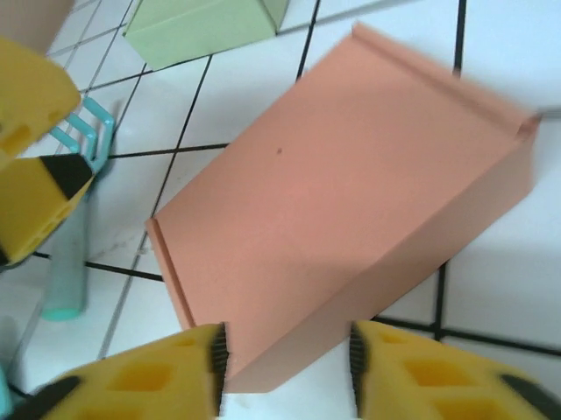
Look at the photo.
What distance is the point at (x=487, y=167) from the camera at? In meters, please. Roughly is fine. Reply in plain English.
Measured from the camera, the point at (x=487, y=167) is 0.11 m away.
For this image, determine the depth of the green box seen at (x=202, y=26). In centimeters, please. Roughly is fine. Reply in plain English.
Along the camera's viewing axis, the green box seen at (x=202, y=26) is 28 cm out.
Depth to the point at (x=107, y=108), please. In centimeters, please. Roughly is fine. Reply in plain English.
The estimated depth of the point at (x=107, y=108) from the camera is 37 cm.
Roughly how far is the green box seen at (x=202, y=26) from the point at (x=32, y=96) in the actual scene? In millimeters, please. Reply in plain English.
The distance from the green box seen at (x=202, y=26) to the point at (x=32, y=96) is 216 mm.
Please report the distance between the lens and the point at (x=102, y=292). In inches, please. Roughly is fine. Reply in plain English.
The point at (x=102, y=292) is at a depth of 10 in.
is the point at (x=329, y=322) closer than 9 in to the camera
Yes.
